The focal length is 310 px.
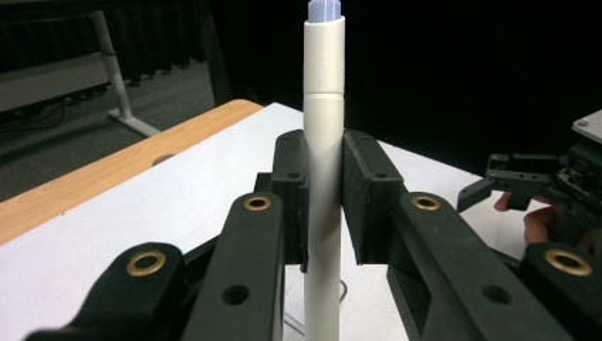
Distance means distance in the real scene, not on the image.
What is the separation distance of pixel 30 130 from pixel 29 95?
1.196 feet

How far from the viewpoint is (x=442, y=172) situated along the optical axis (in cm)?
47.3

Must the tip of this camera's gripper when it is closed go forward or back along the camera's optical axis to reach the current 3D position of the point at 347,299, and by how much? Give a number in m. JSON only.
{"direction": "forward", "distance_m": 0.181}

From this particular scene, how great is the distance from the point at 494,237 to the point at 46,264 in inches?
19.26

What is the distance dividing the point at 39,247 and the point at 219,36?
3.900 feet

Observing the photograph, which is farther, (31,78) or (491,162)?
(31,78)

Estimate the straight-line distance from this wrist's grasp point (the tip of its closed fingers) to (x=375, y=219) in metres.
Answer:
0.035

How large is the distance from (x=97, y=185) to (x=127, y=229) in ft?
0.382

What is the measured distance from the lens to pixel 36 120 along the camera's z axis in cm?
170.2

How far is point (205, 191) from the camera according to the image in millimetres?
400

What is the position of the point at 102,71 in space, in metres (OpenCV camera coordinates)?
(-0.996, -0.496, 1.545)

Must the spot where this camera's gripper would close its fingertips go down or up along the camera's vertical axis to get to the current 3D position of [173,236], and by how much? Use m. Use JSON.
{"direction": "down", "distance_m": 0.067}

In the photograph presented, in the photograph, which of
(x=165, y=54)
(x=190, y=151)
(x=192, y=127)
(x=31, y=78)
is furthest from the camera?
(x=165, y=54)

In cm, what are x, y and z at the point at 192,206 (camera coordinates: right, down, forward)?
(-13.1, 4.5, 37.5)

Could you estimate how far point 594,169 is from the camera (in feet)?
0.817

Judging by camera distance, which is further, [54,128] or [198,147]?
[54,128]

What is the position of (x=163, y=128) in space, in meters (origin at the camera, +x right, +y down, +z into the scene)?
(-0.749, -0.227, 1.694)

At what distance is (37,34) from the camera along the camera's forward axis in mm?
1452

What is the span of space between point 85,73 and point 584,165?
1.836 metres

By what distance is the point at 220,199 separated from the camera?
38.9cm

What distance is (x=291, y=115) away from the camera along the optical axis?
0.583m

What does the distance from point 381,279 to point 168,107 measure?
189.8 cm

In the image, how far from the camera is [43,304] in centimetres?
26.6

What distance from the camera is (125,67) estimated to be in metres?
2.033

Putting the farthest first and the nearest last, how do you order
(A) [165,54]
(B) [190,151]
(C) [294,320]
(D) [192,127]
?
1. (A) [165,54]
2. (D) [192,127]
3. (B) [190,151]
4. (C) [294,320]

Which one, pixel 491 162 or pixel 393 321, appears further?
pixel 491 162

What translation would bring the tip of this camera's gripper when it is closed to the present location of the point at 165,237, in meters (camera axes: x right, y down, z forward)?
(-0.156, 0.068, 0.220)
